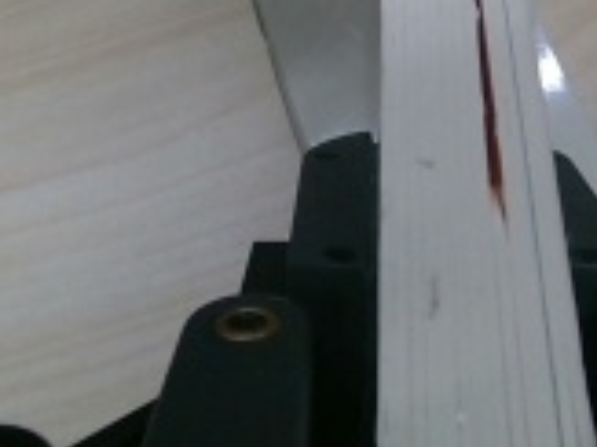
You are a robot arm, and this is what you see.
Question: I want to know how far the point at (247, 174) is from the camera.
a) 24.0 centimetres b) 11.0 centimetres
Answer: a)

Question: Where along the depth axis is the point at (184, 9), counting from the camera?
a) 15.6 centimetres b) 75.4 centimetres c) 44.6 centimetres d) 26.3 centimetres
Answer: d)

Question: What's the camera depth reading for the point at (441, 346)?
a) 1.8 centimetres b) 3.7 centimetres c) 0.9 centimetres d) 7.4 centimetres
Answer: d)

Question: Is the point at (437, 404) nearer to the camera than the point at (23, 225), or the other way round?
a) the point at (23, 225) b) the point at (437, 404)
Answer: b)

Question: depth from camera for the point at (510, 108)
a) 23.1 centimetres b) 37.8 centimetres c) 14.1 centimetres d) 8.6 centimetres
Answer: d)

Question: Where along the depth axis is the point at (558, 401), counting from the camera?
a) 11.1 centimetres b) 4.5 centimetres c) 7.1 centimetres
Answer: c)

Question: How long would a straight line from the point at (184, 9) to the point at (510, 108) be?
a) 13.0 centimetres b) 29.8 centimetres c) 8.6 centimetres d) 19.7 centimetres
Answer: d)

